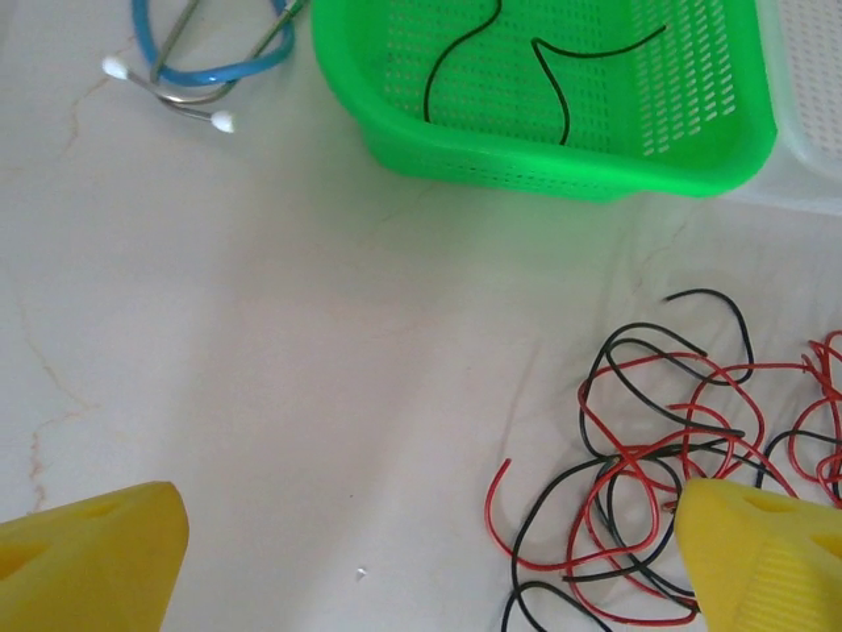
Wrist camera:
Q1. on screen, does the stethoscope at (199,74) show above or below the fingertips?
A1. above

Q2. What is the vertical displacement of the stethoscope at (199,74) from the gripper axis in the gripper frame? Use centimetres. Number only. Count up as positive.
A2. 6.9

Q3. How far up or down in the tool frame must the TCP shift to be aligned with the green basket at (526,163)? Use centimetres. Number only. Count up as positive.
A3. 2.9

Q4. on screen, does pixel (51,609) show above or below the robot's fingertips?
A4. below

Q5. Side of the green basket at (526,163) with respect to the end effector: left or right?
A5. right

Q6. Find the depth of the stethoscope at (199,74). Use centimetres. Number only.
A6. 29.9

